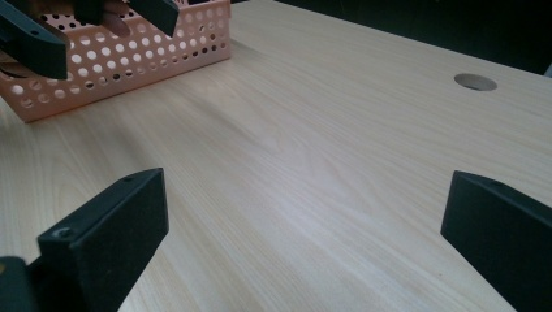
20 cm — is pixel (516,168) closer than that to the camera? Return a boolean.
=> False
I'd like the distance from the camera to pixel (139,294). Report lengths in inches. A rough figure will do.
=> Its depth is about 7 in.
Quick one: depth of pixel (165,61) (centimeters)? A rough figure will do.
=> 37 cm or so.
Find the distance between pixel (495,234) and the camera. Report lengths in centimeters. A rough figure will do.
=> About 7 cm.
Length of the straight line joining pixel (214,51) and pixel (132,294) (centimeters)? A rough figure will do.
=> They're about 33 cm apart.
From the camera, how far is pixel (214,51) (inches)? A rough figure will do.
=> 16 in, roughly.
